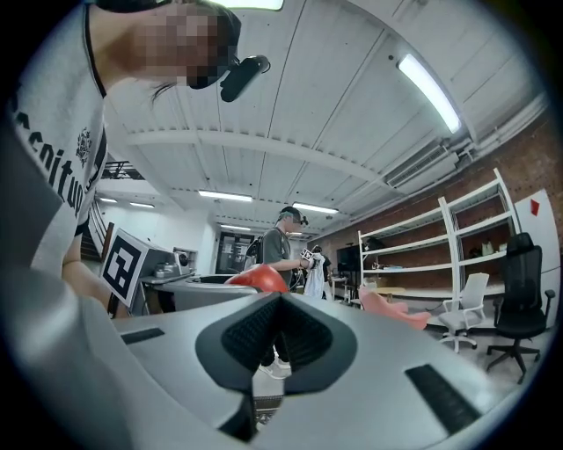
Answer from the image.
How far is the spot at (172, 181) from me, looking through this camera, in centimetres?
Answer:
253.6
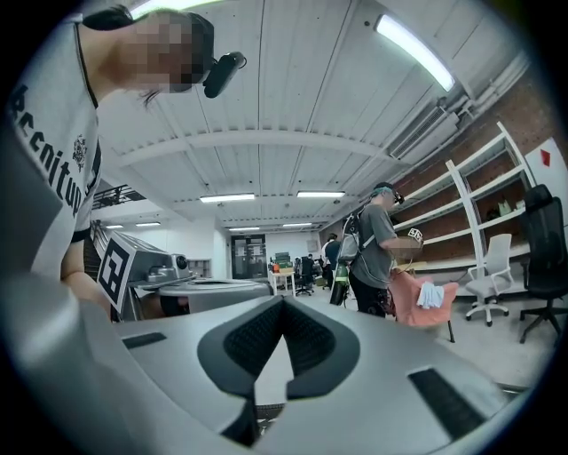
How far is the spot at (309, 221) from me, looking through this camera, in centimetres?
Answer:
462.8
